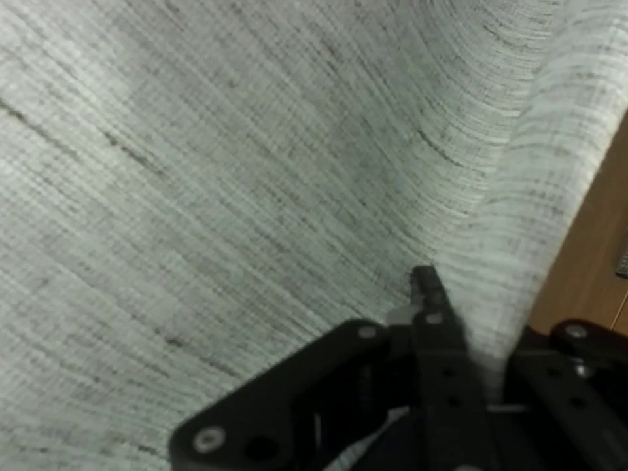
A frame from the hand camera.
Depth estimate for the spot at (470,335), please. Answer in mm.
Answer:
123 millimeters, roughly.
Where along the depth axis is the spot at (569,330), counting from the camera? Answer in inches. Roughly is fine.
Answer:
About 5 inches from the camera.
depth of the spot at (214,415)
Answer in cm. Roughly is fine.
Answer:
About 9 centimeters from the camera.
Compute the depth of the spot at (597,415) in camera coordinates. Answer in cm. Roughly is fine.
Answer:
Maybe 8 centimeters.
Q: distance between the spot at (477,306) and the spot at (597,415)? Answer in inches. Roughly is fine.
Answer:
I get 2 inches.
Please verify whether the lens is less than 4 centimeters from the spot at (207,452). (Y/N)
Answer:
N
